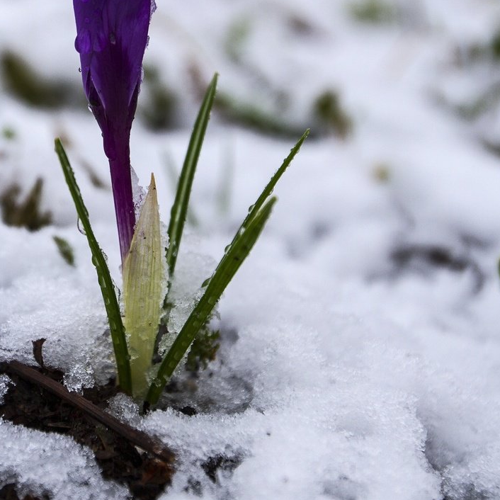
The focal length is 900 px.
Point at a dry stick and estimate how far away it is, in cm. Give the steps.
Location: (93, 410)
Endpoints: (8, 362), (174, 459)
Size in the image = √((174 − 8)² + (459 − 362)²) = 192 px
Real size ≈ 3.8 cm
Depth = focal length × real size ÷ size in the image = 900 × 3.8 ÷ 192 = 17.8 cm
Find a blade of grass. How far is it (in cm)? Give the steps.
Location: (99, 274)
Endpoints: (59, 139), (129, 393)
Size in the image = √((129 − 59)² + (393 − 139)²) = 263 px
Real size ≈ 5.1 cm
Depth = focal length × real size ÷ size in the image = 900 × 5.1 ÷ 263 = 17.5 cm
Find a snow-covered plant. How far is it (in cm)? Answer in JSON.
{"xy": [115, 110], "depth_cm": 17.8}
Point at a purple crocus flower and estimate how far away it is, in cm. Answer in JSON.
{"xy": [114, 37], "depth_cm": 17.0}
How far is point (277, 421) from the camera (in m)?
0.178
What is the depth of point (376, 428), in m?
0.178
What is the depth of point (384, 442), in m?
0.175
